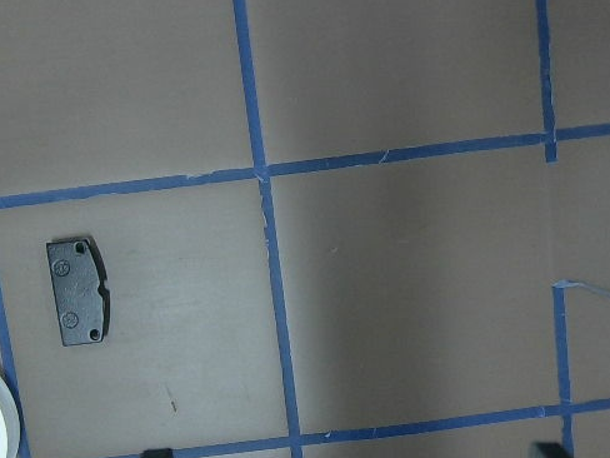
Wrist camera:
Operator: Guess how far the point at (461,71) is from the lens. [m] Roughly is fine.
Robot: 0.48 m
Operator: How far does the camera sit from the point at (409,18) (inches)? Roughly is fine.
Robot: 19 in
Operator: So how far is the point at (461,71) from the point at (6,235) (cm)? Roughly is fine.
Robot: 40 cm
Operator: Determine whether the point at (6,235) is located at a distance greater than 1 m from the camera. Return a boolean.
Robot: false
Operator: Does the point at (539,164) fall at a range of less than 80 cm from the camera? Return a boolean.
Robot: true
